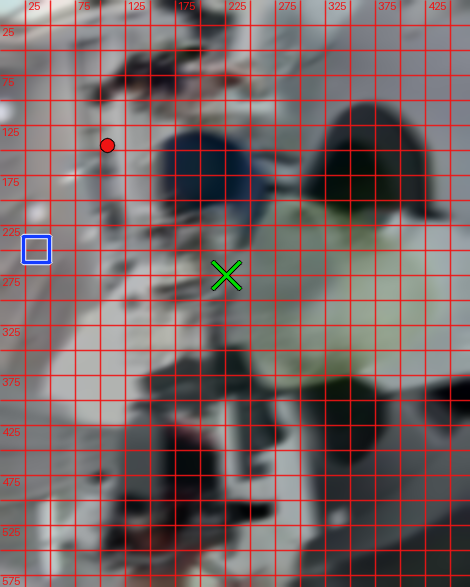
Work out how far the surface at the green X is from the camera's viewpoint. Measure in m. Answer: About 2.99 metres
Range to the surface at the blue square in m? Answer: About 3.97 metres
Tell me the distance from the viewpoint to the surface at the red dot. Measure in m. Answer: About 3.70 metres
